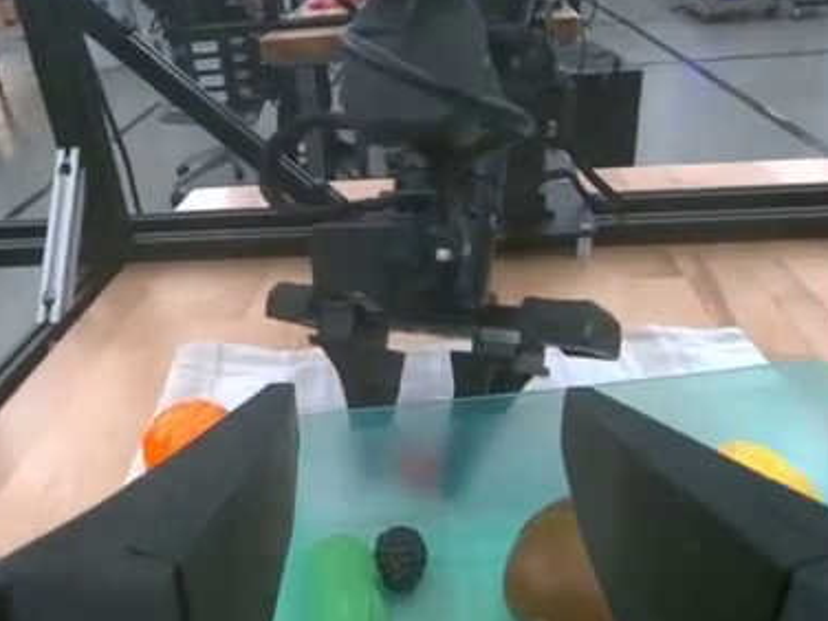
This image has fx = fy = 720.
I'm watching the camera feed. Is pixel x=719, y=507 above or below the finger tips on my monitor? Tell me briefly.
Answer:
In the photo, pixel x=719, y=507 is below the finger tips.
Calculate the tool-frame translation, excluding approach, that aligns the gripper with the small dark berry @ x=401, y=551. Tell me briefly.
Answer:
Move the gripper 0.6 cm right and 14.6 cm down.
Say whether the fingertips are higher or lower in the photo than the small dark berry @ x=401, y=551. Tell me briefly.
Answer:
In the photo, the fingertips appear higher than the small dark berry @ x=401, y=551.
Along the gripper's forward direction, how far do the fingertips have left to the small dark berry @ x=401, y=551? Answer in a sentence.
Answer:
The forward offset of the small dark berry @ x=401, y=551 from the gripper's fingertips along the gripper's pointing direction is 15.3 cm.
